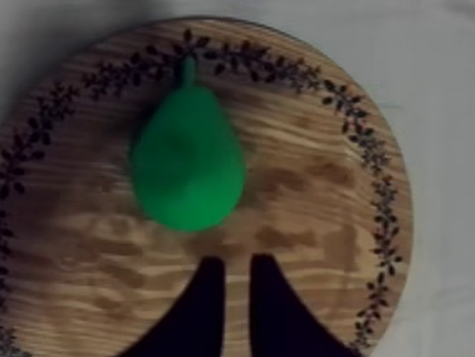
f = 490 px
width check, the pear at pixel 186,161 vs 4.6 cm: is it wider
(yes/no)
yes
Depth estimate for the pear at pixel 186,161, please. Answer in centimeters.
23.6 cm
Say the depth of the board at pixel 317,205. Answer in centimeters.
32.5 cm
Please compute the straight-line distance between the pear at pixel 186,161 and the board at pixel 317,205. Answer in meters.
0.120 m
